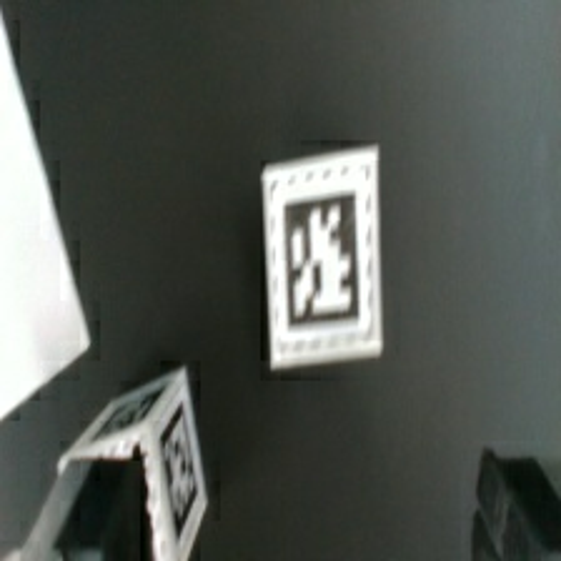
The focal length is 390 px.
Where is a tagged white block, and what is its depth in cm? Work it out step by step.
Position in the image: (321, 219)
Endpoints: (270, 258), (380, 255)
Size in the image = √((380 - 270)² + (258 - 255)²) = 110 px
Physical size ≈ 3.0 cm
Depth = focal length × physical size / size in the image = 390 × 3.0 / 110 = 10.6 cm
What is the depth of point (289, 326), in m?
0.111
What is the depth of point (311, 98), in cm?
13.5
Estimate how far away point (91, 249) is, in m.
0.148
